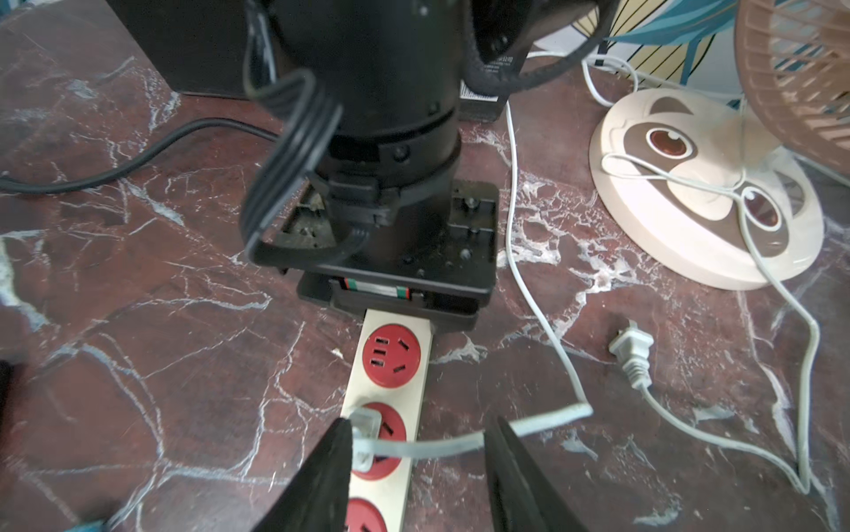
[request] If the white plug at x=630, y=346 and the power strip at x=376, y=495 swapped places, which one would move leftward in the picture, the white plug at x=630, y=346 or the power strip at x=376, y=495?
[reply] The white plug.
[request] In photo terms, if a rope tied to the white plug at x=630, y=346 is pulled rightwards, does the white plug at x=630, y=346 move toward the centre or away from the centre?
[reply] Away from the centre.
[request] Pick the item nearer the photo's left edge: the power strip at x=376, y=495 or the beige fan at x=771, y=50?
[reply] The power strip.
